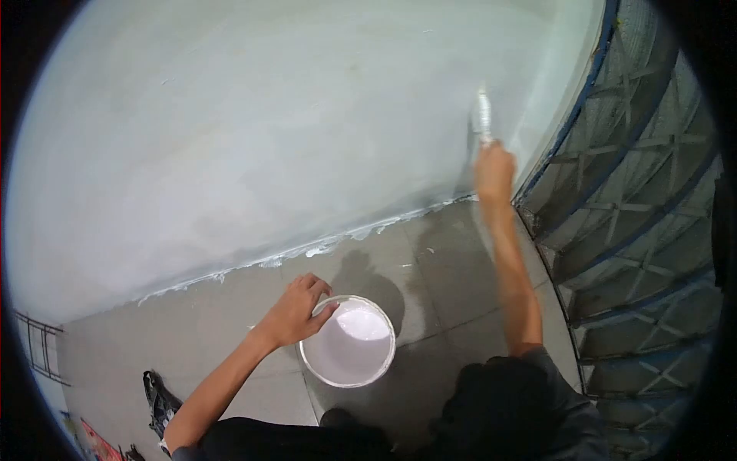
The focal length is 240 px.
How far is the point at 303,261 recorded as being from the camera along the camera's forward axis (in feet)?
2.31

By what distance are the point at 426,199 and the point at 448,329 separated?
0.39 m

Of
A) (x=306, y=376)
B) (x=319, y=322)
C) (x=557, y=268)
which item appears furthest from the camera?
(x=557, y=268)

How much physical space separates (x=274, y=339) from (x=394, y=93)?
0.49m

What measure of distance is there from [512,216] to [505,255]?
5.7 centimetres

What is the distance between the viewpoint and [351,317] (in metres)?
0.59

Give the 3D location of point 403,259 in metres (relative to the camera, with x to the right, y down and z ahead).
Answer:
(0.099, 0.072, 0.670)

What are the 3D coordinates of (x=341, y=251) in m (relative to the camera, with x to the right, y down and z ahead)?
(-0.082, 0.049, 0.704)

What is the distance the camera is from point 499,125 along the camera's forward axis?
1.630ft

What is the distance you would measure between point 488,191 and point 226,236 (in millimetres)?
623

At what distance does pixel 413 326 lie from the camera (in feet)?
1.94

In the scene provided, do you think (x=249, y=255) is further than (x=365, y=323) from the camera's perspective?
Yes

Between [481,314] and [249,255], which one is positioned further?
[249,255]

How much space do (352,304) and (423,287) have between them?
199mm

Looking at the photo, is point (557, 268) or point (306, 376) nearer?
point (306, 376)

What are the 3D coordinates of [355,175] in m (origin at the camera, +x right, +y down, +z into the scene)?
(-0.031, -0.135, 0.531)

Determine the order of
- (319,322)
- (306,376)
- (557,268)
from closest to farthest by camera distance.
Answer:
(319,322), (306,376), (557,268)

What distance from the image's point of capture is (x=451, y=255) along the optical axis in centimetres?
66.0

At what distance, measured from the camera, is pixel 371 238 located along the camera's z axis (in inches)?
27.93

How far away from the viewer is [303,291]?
32.6 cm

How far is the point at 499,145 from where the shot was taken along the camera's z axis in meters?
0.31

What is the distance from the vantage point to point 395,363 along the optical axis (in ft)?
1.82

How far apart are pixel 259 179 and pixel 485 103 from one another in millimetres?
484
